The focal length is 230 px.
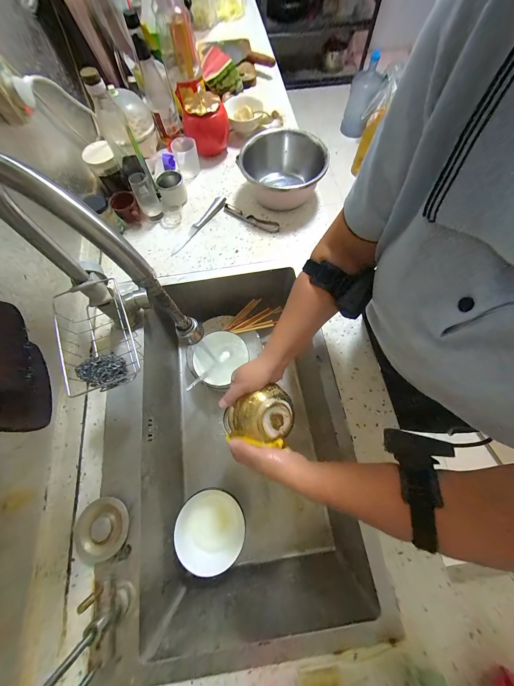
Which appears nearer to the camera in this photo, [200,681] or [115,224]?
[200,681]

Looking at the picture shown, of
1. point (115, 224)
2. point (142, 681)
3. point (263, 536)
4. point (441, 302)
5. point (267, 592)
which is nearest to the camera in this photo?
point (441, 302)

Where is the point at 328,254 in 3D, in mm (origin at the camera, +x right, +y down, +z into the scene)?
(102, -125, 335)

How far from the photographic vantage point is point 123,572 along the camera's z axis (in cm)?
36.7

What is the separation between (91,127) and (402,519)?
1.096 metres

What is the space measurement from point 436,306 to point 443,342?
3.6cm

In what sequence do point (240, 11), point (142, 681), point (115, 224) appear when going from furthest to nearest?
point (240, 11) > point (115, 224) > point (142, 681)

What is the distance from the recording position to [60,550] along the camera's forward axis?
369 mm

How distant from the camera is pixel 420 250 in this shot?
220 mm

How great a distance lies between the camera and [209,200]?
0.665 m

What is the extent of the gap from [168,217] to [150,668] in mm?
848

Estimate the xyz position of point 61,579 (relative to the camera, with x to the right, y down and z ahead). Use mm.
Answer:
(-300, 363, 361)

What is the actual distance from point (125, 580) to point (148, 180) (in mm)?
784

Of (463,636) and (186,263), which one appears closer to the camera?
(463,636)

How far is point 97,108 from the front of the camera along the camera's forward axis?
0.462 metres

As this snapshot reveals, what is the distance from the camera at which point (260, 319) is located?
649 millimetres

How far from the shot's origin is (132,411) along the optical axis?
46.0 cm

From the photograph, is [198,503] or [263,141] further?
[263,141]

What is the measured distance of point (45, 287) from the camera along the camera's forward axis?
1.411 ft

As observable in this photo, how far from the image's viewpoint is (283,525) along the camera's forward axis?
54.4cm

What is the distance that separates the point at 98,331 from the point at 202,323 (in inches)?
9.61

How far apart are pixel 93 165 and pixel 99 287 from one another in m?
0.386

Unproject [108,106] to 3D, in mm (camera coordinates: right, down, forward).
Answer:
(-296, -471, 469)
